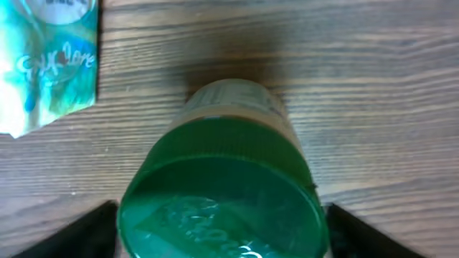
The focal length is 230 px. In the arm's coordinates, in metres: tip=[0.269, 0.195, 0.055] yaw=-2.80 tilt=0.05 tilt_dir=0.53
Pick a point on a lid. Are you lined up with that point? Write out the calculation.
Lid: at (223, 193)
Where the gripper would land: (232, 140)
Error right in the picture ≈ 0.001 m
Error up in the picture ≈ 0.029 m (as if seen from straight overhead; perspective puts the point's pixel below the landing spot)
Picture right, in the arm's axes = (cos(yaw), sin(yaw)) = (cos(-2.80), sin(-2.80)) = (-0.942, -0.335)
Picture up, in the arm's axes = (-sin(yaw), cos(yaw)) = (0.335, -0.942)
Move = error right × picture right + error up × picture up = 0.001 × (-0.942, -0.335) + 0.029 × (0.335, -0.942) = (0.009, -0.028) m
New position = tip + move = (0.269, 0.195) + (0.009, -0.028) = (0.278, 0.167) m
Length of the move = √(0.009² + (-0.028)²) = 0.029 m
Lined up (within 0.02 m)? 0.029 ≥ 0.02, so no
